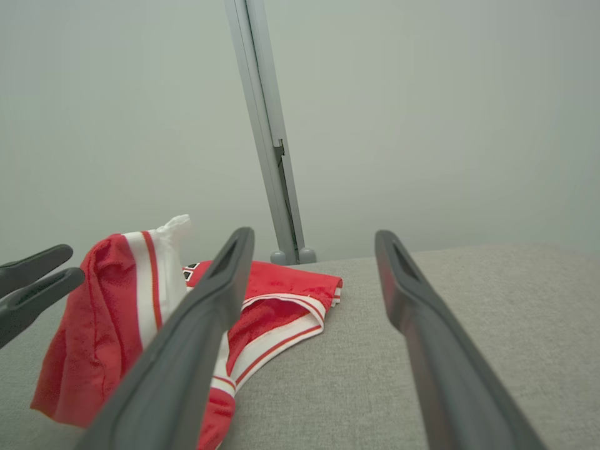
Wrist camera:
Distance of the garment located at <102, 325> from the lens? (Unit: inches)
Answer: About 6.9 in
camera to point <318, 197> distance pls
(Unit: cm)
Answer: About 66.7 cm
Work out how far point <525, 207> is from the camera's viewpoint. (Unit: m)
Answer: About 0.618 m
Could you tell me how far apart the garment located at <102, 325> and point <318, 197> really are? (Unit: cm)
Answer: About 52.8 cm
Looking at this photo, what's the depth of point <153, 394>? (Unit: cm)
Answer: About 5.6 cm
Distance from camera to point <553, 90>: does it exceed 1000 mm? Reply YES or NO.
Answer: NO
